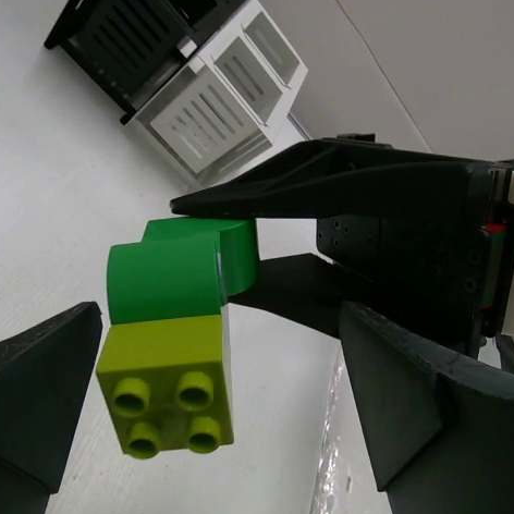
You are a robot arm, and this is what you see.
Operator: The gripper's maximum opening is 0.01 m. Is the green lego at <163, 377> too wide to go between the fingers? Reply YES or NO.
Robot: YES
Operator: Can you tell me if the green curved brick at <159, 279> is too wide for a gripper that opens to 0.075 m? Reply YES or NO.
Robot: NO
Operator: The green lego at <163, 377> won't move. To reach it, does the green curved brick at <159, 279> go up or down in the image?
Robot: Down
